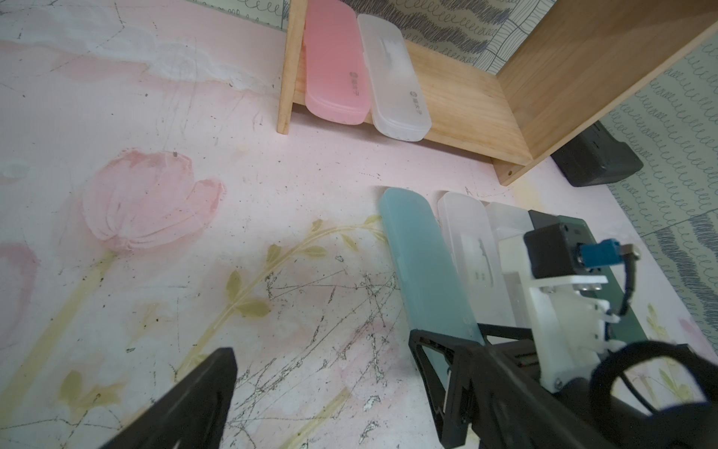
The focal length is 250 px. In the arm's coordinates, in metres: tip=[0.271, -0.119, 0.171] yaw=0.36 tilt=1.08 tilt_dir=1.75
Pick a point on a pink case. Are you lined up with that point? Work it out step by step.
Pink case: pixel (337, 97)
Going straight down, the gripper lands at: (298, 380)
Error right in the picture ≈ 0.001 m
Error up in the picture ≈ 0.243 m
Picture right, in the arm's axes = (cos(yaw), sin(yaw)) = (cos(0.36), sin(0.36)) = (0.936, 0.352)
Picture up, in the arm's axes = (-sin(yaw), cos(yaw)) = (-0.352, 0.936)
Move = error right · picture right + error up · picture up = 0.001 · (0.936, 0.352) + 0.243 · (-0.352, 0.936) = (-0.085, 0.228) m
Goal = tip + move = (0.271, -0.119) + (-0.085, 0.228) = (0.186, 0.109) m
Distance to move = √((-0.085)² + 0.228²) = 0.243 m
Lined up (within 0.02 m)? 0.243 ≥ 0.02, so no
